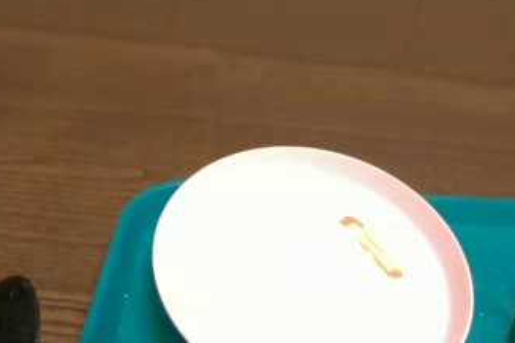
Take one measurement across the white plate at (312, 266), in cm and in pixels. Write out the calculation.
True span ≈ 18.3 cm
Edge pixels: (155, 275), (469, 275)
Span in pixels = 469 − 155 = 314 px
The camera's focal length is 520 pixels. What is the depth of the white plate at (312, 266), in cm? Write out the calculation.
Depth = focal length × true span ÷ span in pixels = 520 × 18.3 ÷ 314 = 30.3 cm
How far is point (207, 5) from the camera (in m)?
0.58
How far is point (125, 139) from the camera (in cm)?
42.3
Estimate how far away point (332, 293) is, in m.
0.31
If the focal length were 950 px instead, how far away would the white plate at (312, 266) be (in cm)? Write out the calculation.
Depth = focal length × true span ÷ span in pixels = 950 × 18.3 ÷ 314 = 55.4 cm
